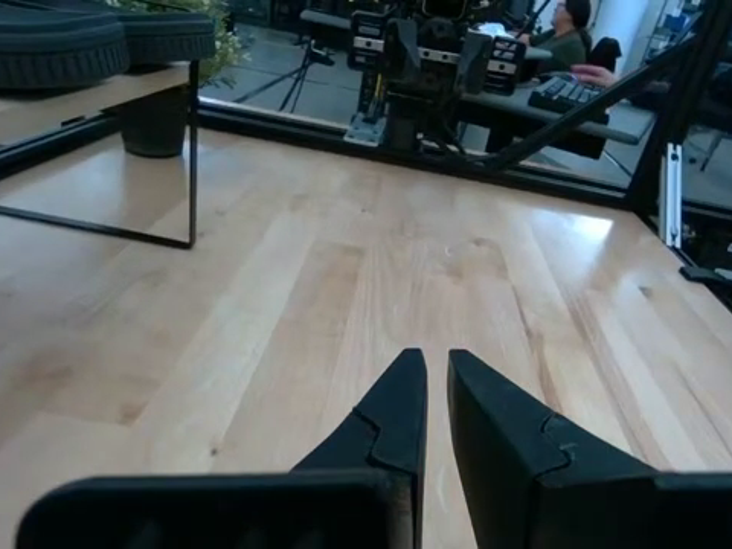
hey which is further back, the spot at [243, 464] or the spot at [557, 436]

the spot at [243, 464]

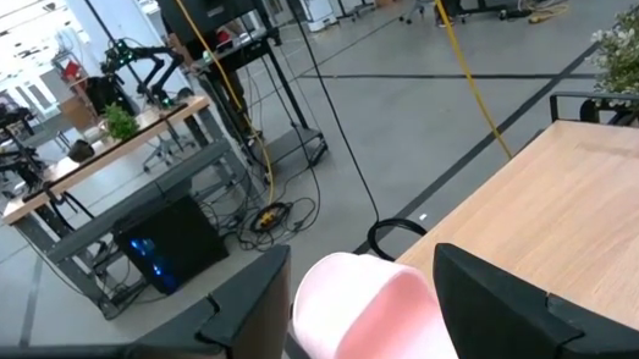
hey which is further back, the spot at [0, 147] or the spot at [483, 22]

the spot at [483, 22]

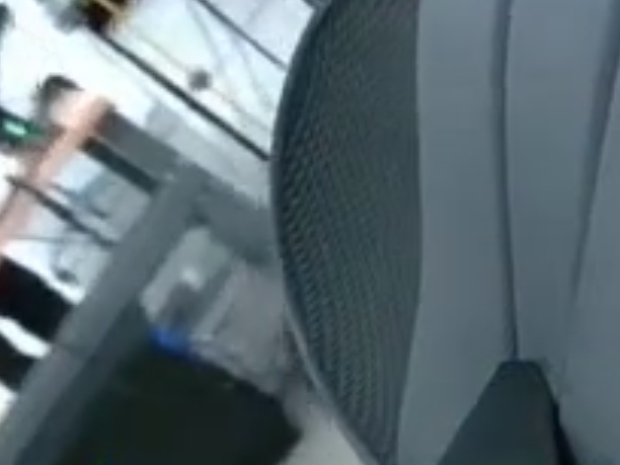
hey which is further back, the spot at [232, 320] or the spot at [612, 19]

the spot at [232, 320]

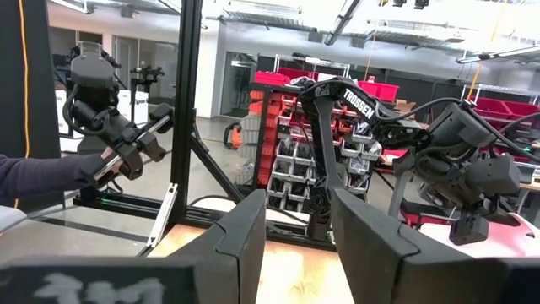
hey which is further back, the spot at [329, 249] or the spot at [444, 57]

the spot at [444, 57]

